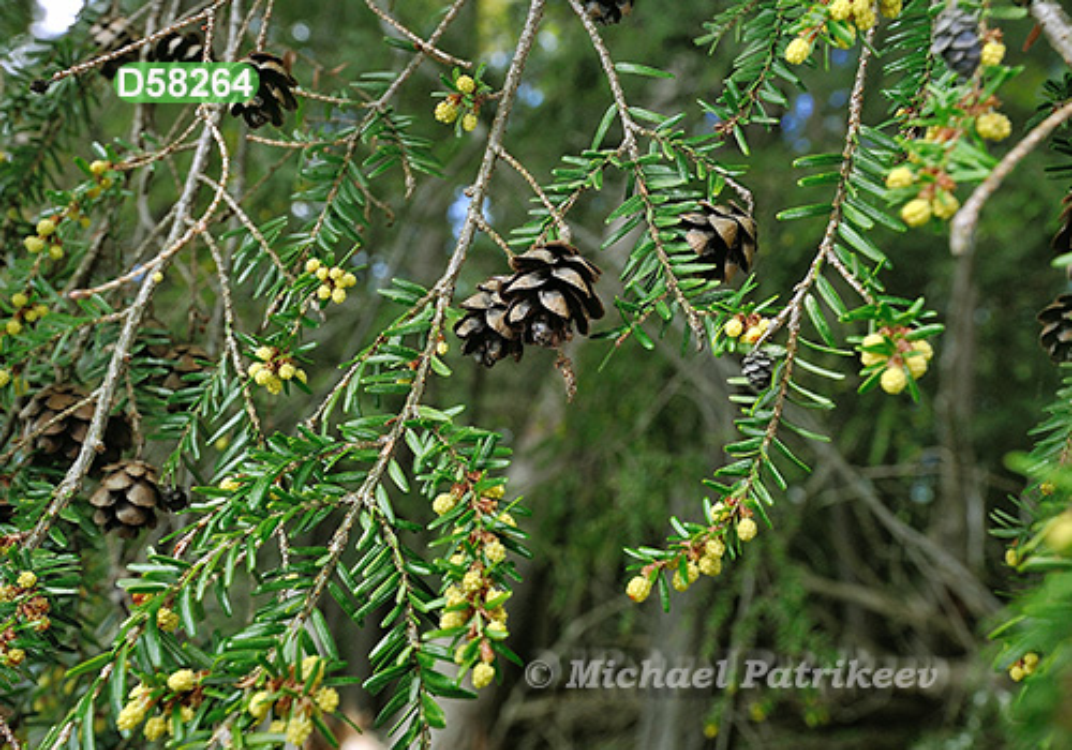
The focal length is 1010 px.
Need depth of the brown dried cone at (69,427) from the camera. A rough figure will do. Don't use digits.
nineteen centimetres
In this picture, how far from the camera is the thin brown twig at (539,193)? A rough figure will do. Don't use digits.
sixteen centimetres
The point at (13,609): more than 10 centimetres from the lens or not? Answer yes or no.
yes
